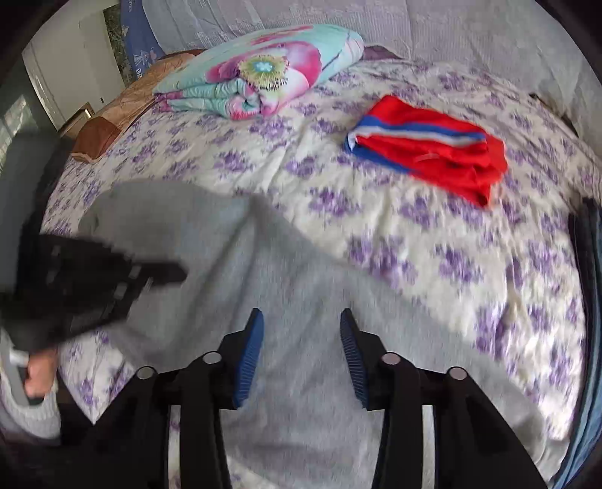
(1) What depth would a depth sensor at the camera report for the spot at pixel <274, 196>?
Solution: approx. 27.9 cm
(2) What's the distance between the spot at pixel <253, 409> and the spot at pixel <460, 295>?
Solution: approx. 22.1 cm
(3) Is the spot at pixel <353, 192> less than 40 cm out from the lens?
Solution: yep
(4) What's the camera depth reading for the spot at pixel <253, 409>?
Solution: approx. 15.8 cm
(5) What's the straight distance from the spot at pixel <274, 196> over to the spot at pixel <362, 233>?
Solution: approx. 11.6 cm
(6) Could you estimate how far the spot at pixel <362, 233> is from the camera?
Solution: approx. 24.2 cm
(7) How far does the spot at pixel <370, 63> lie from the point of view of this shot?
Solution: approx. 45.0 cm
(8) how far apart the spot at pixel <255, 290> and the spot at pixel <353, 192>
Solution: approx. 16.4 cm
